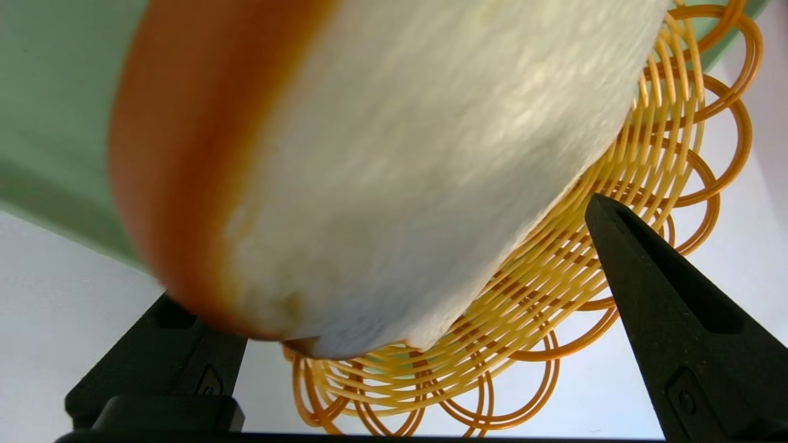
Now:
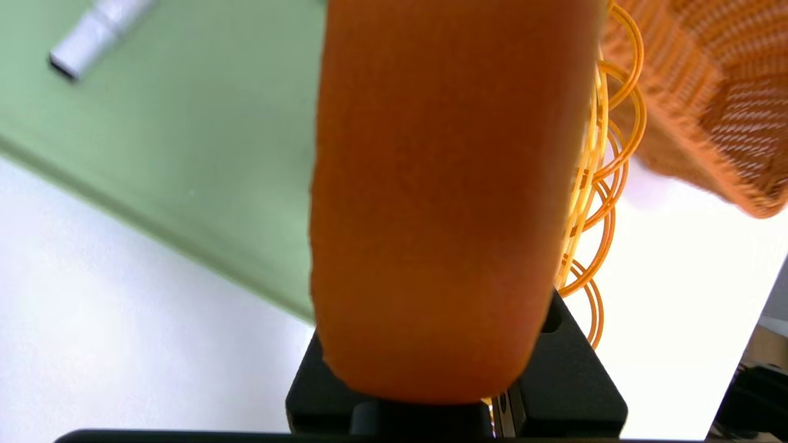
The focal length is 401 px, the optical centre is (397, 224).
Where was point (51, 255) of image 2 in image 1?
out of view
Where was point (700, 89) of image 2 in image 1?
out of view
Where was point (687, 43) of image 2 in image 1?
out of view
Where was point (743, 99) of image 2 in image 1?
out of view
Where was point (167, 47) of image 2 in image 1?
out of view
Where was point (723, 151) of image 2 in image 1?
out of view
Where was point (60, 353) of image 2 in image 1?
out of view
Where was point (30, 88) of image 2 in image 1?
out of view
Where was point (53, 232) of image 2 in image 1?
out of view
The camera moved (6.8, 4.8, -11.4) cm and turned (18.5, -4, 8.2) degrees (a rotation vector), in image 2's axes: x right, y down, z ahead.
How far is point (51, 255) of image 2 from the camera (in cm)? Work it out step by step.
Match in image 1: out of view, so can't triangulate
Estimated depth ≈ 22.1 cm
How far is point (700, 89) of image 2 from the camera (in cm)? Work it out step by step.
Match in image 1: out of view, so can't triangulate
Estimated depth ≈ 37.8 cm
